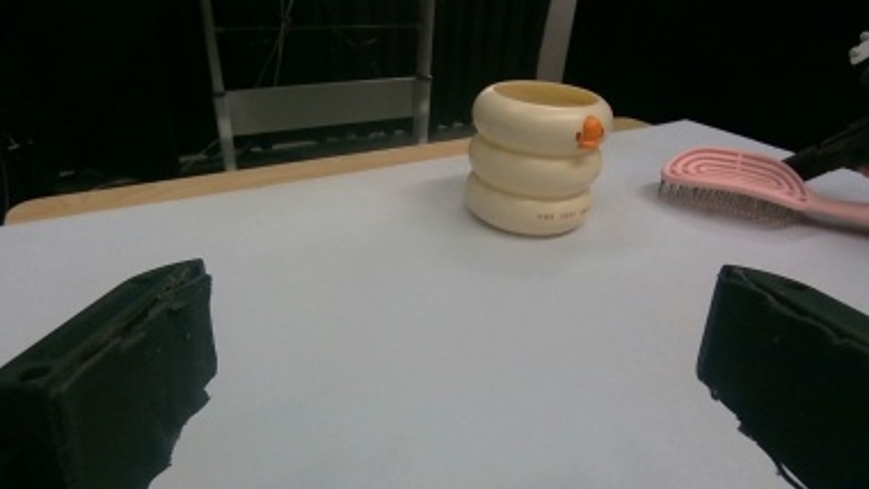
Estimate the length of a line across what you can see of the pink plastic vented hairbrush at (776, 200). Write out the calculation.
Physical size ≈ 5.2 cm
Edge pixels: (772, 222), (785, 166)
Size in the image = √((785 - 772)² + (222 - 166)²) = 57 px
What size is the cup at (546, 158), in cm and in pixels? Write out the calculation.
Physical size ≈ 9.8 cm
Edge pixels: (469, 150), (601, 165)
Size in the image = √((601 - 469)² + (165 - 150)²) = 133 px
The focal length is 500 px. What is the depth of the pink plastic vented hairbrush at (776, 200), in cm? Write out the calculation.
Depth = focal length × physical size / size in the image = 500 × 5.2 / 57 = 45.6 cm
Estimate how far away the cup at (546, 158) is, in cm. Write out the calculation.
Depth = focal length × physical size / size in the image = 500 × 9.8 / 133 = 36.8 cm
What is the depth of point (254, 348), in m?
0.267
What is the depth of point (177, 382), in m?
0.077
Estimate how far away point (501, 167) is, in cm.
36.2
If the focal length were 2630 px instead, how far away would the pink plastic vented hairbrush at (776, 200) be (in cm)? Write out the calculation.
Depth = focal length × physical size / size in the image = 2630 × 5.2 / 57 = 239.9 cm
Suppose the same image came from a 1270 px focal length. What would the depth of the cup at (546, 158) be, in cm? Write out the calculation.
Depth = focal length × physical size / size in the image = 1270 × 9.8 / 133 = 93.6 cm
